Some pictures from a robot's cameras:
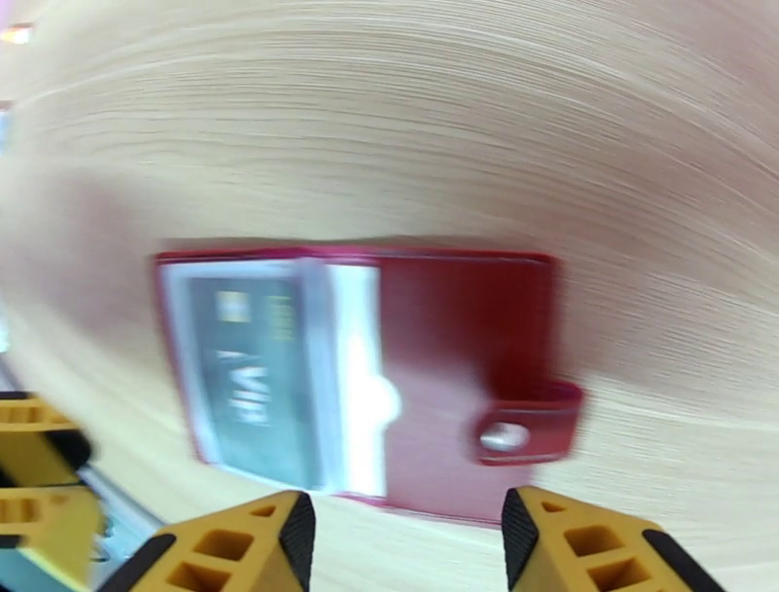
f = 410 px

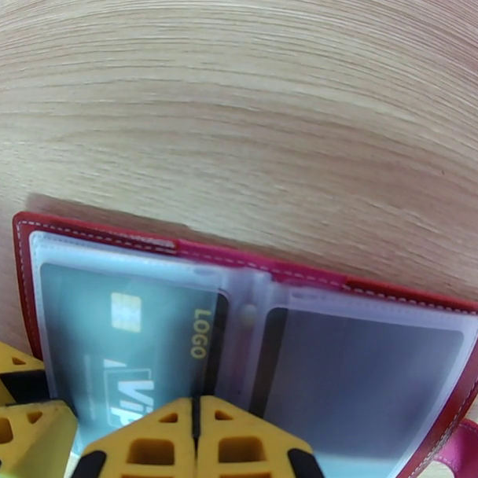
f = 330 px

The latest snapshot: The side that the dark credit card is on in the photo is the left.
